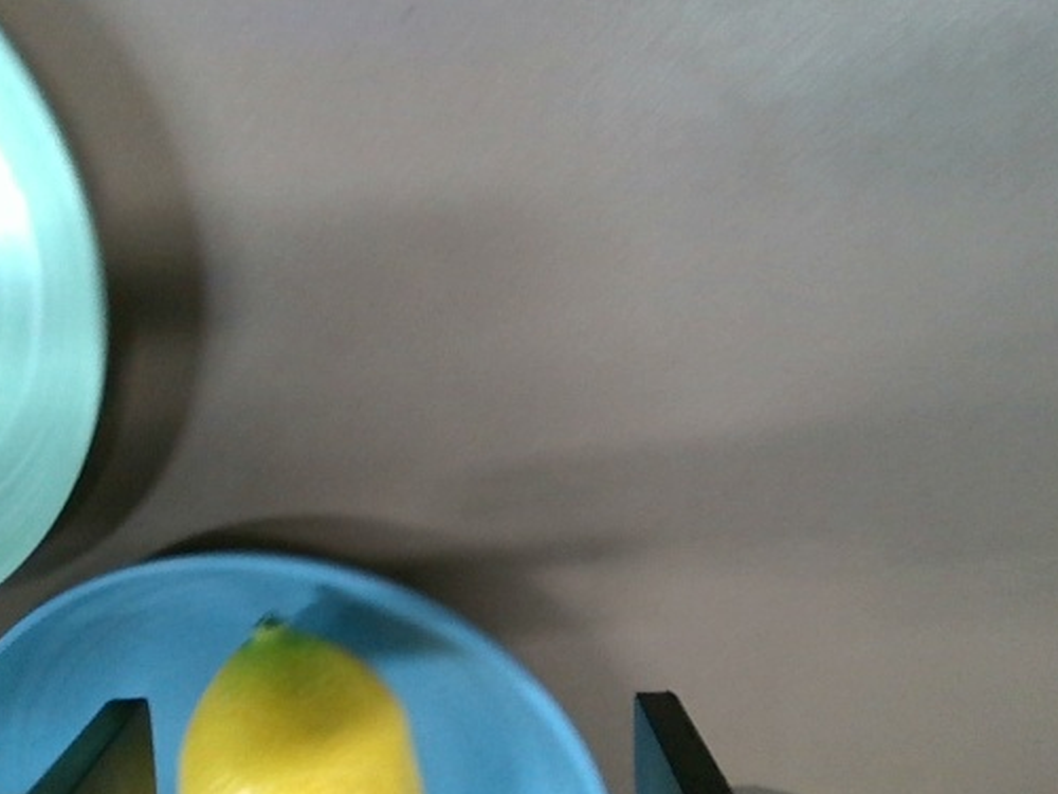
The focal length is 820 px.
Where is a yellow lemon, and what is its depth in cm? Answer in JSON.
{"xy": [301, 765], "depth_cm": 19.0}
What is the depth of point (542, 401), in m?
0.212
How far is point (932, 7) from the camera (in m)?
0.178
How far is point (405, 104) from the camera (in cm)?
19.4
